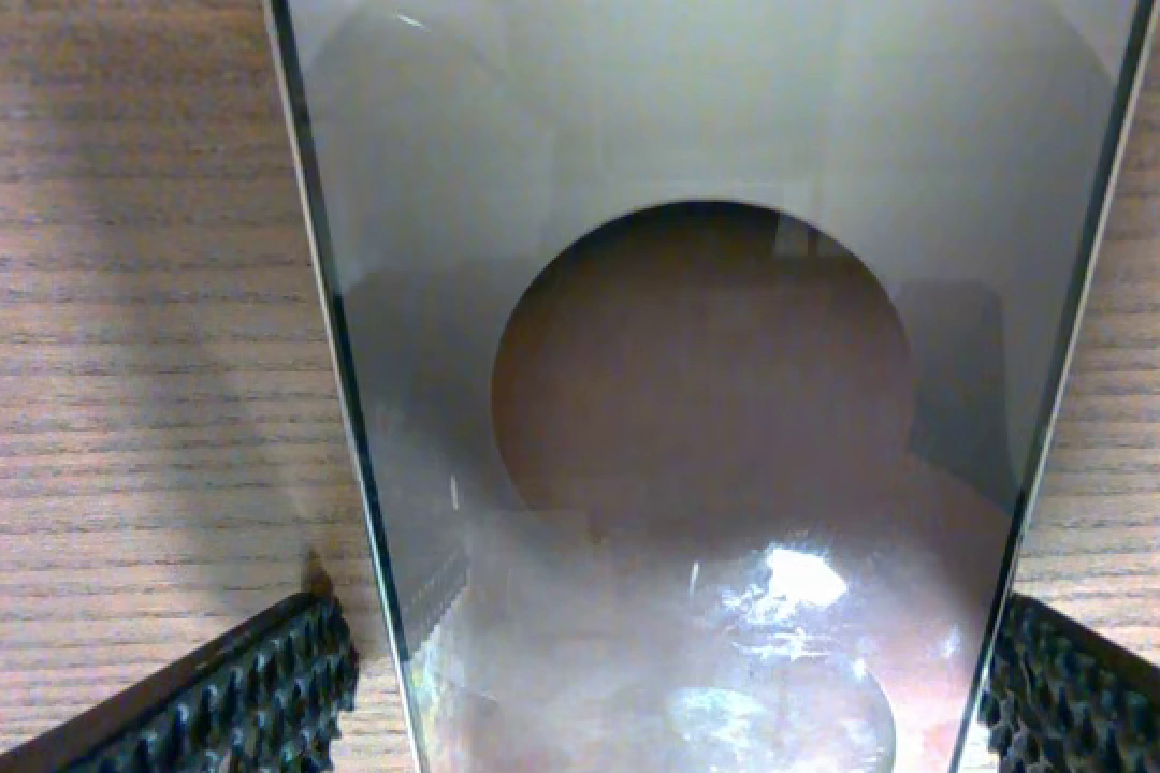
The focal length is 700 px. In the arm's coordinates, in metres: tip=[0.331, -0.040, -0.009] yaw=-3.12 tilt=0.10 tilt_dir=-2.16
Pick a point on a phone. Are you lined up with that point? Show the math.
Phone: pixel (705, 224)
Spot straight below the gripper: (669, 634)
Error right in the image ≈ 0.004 m
Error up in the image ≈ 0.055 m
Image right, in the arm's axes = (cos(yaw), sin(yaw)) = (cos(-3.12), sin(-3.12)) = (-1.000, -0.022)
Image up, in the arm's axes = (-sin(yaw), cos(yaw)) = (0.022, -1.000)
Move = error right × image right + error up × image up = 0.004 × (-1.000, -0.022) + 0.055 × (0.022, -1.000) = (-0.003, -0.055) m
Target = tip + move = (0.331, -0.040) + (-0.003, -0.055) = (0.328, -0.095) m
Distance to move = √((-0.003)² + (-0.055)²) = 0.055 m
Lined up (within 0.02 m)? 0.055 ≥ 0.02, so no
